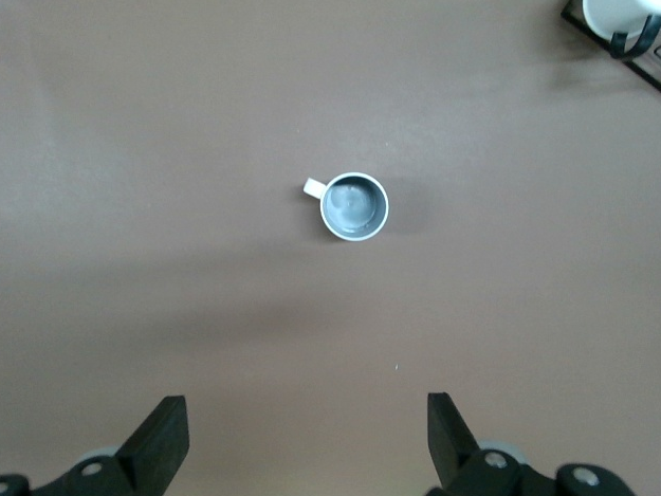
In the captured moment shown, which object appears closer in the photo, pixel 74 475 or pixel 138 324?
pixel 74 475

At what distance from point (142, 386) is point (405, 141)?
0.545m

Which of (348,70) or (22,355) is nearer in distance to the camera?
(348,70)

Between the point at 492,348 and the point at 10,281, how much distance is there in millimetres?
736

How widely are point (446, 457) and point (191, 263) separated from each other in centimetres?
54.2

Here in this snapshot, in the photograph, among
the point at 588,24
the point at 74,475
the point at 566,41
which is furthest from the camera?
the point at 566,41

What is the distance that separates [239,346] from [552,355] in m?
0.478

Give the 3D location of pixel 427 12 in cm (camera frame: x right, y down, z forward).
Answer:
(13.2, -32.1, 55.3)

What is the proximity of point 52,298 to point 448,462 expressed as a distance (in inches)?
26.61

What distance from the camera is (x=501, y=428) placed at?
63.2 cm

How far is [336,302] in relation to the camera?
61.2cm

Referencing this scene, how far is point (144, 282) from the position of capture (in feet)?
2.011

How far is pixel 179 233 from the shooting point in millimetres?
602

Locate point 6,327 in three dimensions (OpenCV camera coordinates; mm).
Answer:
(-495, 121, 626)

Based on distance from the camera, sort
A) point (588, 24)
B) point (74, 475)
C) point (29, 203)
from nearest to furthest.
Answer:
point (74, 475) → point (588, 24) → point (29, 203)

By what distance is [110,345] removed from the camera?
62.7 centimetres

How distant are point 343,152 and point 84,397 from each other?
0.551m

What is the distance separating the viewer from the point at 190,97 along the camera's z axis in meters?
0.575

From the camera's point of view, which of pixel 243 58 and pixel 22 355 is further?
pixel 22 355

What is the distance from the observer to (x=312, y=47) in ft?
1.845

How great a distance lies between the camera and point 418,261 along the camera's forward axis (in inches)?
23.64

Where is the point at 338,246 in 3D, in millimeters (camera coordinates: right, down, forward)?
(13, -2, 600)

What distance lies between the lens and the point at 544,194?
58.3cm
